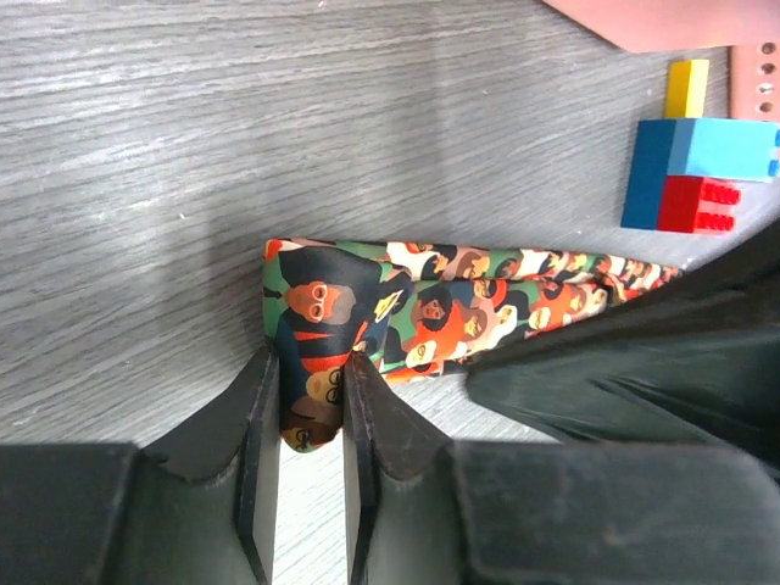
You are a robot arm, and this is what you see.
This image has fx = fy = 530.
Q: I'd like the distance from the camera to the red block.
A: 29.0cm
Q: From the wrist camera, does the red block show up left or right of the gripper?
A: right
